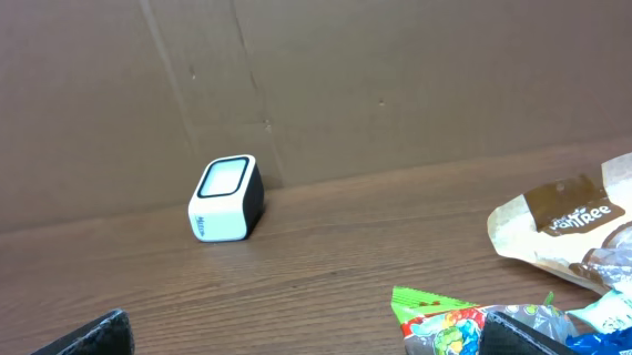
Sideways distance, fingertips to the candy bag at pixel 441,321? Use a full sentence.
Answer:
The side-to-side move that centers the gripper on the candy bag at pixel 441,321 is 9.2 cm right.
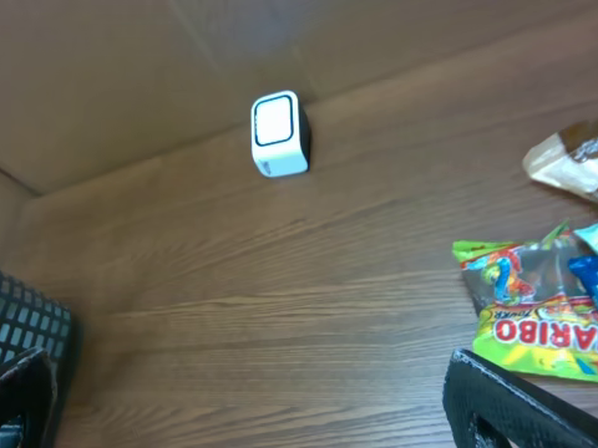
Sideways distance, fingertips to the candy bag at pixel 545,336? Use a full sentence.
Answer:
The side-to-side move that centers the gripper on the candy bag at pixel 545,336 is 30.0 cm right.
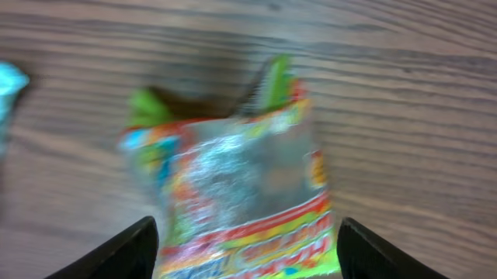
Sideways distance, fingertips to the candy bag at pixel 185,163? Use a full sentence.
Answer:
The side-to-side move that centers the gripper on the candy bag at pixel 185,163 is 3.5 cm left.
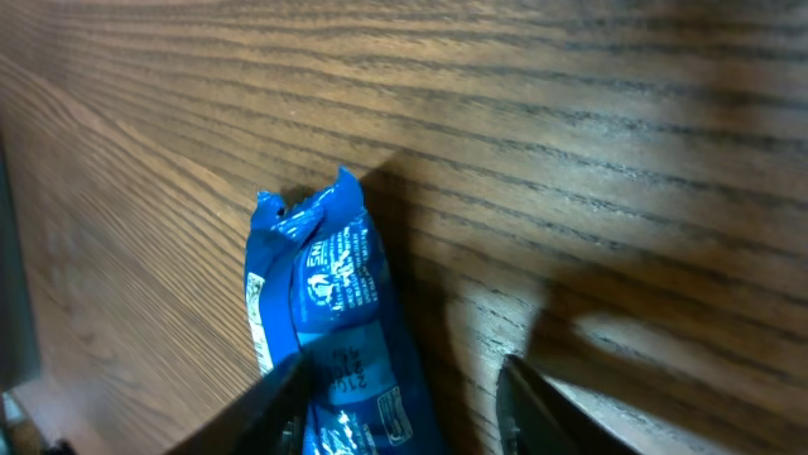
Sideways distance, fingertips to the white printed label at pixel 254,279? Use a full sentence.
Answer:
The side-to-side move that centers the gripper on the white printed label at pixel 254,279 is 3.7 cm left.
